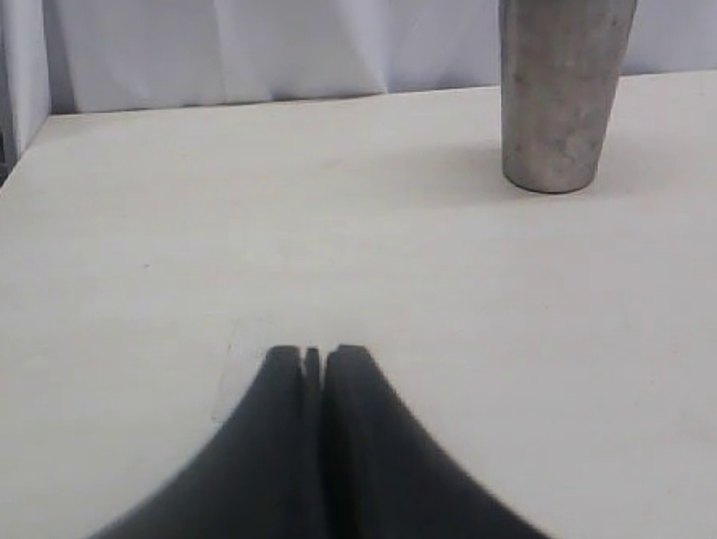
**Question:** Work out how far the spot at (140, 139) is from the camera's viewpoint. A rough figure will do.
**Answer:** 64 centimeters

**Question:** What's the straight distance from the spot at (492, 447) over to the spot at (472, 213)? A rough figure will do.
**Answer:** 20 centimeters

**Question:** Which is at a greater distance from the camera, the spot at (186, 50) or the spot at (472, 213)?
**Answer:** the spot at (186, 50)

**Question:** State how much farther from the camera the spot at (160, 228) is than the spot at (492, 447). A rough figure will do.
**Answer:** 17 centimeters

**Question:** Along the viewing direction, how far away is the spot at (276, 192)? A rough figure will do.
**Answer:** 56 centimeters

